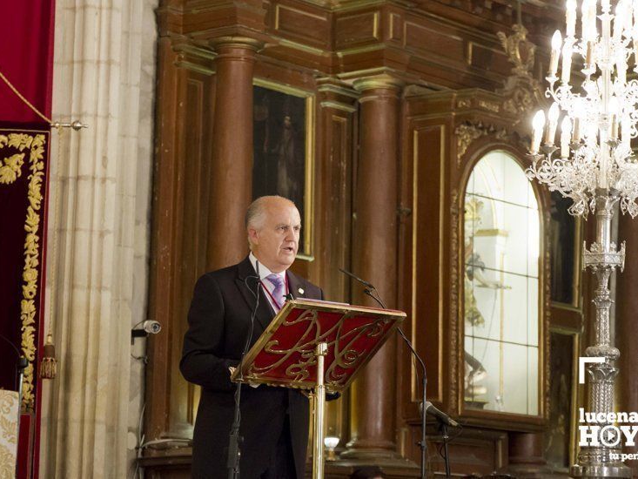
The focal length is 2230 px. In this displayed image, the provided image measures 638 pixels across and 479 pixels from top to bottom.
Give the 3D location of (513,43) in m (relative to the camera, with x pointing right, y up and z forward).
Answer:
(1.32, 1.33, 15.13)

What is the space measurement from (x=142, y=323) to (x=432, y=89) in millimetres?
3500

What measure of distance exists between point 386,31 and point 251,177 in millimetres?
1616

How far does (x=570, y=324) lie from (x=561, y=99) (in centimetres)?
299

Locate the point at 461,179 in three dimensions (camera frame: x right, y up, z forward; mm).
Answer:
(912, 381, 14252)

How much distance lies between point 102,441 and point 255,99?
3.01 meters

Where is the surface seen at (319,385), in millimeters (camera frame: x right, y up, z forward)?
(3, -468, 7159)

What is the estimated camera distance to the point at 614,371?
13.9 m

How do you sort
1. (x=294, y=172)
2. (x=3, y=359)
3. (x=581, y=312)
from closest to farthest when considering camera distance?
(x=3, y=359)
(x=294, y=172)
(x=581, y=312)

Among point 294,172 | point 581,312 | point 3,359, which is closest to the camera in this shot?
point 3,359

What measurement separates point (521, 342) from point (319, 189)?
186 cm

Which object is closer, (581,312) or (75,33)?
(75,33)

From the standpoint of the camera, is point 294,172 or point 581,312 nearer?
point 294,172

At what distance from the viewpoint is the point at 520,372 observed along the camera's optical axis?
14.8 metres

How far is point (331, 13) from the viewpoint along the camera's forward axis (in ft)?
46.5

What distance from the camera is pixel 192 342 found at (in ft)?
25.0

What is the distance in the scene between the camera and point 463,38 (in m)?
15.1

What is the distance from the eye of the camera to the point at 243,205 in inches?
496

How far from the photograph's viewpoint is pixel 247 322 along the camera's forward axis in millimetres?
7633

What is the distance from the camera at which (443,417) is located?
9.83 meters

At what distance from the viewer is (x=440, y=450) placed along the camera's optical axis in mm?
12668

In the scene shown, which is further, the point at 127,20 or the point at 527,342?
the point at 527,342

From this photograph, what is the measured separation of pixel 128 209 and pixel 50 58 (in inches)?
43.4
